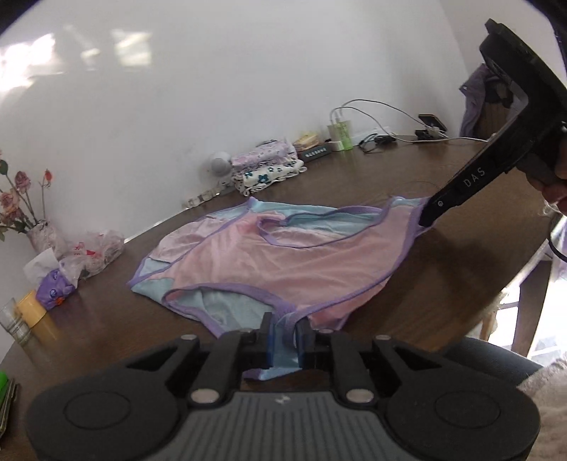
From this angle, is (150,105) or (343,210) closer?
(343,210)

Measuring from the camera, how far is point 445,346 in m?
0.13

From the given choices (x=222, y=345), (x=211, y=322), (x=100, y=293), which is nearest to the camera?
(x=222, y=345)

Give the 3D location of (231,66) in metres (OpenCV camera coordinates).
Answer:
(-0.165, -0.605, 0.671)

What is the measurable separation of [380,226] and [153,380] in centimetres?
24.5

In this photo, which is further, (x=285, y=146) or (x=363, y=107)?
(x=363, y=107)

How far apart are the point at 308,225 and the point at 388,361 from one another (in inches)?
10.80

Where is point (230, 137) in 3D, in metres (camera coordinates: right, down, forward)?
(-0.169, -0.379, 0.768)

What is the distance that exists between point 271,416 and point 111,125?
36.35 inches

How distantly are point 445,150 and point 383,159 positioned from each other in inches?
5.71

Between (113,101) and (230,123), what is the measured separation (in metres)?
0.41

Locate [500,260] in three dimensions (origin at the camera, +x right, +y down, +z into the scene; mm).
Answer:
(180, 3, 165)

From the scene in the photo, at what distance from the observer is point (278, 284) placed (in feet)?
0.79

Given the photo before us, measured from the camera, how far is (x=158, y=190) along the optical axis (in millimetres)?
769

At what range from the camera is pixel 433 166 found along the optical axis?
39.1 centimetres

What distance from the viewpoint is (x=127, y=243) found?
0.75m

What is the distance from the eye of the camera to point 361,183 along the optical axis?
1.409 ft

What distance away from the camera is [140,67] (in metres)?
0.59

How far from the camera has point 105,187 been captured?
707mm

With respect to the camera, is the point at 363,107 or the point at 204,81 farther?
the point at 363,107

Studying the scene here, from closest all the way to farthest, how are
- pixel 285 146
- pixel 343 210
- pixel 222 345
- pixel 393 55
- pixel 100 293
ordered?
pixel 222 345
pixel 343 210
pixel 100 293
pixel 285 146
pixel 393 55

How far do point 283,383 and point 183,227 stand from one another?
0.46m

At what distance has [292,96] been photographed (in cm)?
75.9
